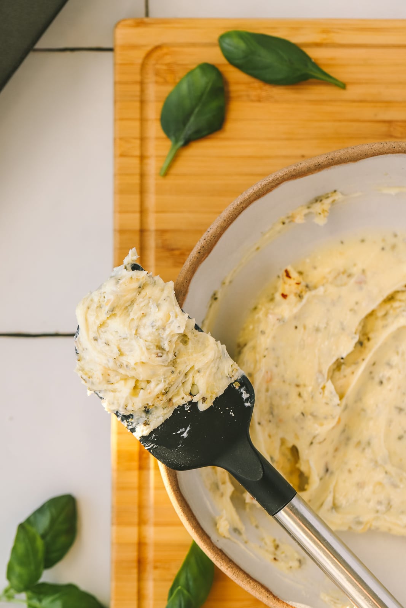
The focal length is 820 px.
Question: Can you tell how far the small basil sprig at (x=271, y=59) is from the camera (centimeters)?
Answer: ~44.5 cm

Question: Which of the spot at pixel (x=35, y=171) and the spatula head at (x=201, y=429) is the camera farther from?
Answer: The spot at pixel (x=35, y=171)

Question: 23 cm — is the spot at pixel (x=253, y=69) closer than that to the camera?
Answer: No

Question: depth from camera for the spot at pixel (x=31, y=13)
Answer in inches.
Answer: ~18.0 in

